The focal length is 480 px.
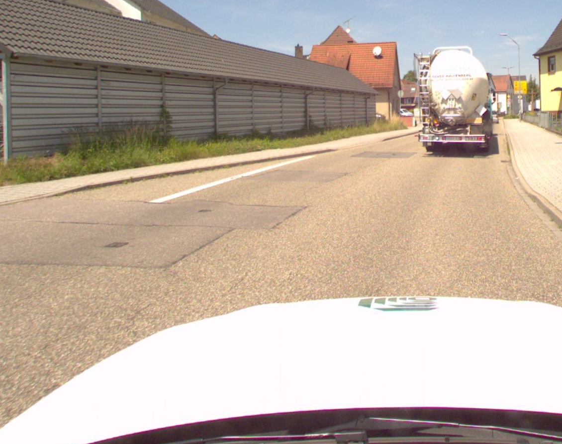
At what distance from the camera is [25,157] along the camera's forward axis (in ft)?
39.7

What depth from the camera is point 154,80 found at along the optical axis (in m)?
15.8

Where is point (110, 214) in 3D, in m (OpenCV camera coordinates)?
(-2.56, -0.20, 8.51)

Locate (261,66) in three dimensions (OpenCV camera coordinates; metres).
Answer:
(-0.96, -7.40, 23.36)

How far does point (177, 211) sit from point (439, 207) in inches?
167

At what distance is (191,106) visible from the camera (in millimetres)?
17587

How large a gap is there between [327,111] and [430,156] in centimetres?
1298

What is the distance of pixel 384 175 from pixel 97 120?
7959 millimetres

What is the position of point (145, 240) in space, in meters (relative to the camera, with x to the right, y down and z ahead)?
(-1.59, 0.17, 6.70)

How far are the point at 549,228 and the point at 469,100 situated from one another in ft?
33.5

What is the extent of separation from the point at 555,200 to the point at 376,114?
3184 cm

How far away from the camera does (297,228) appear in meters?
6.94

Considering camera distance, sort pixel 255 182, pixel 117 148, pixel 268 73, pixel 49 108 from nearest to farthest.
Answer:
pixel 255 182
pixel 49 108
pixel 117 148
pixel 268 73

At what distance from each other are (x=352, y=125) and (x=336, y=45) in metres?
31.4

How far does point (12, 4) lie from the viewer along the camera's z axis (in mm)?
13934

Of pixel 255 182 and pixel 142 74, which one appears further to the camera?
pixel 142 74

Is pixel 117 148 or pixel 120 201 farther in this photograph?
pixel 117 148

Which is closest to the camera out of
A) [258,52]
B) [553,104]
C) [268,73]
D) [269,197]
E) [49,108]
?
[269,197]

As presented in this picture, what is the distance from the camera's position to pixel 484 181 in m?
10.5

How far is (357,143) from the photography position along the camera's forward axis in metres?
24.0

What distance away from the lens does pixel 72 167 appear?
489 inches

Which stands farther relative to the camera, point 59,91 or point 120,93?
point 120,93

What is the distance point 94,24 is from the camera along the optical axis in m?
16.1
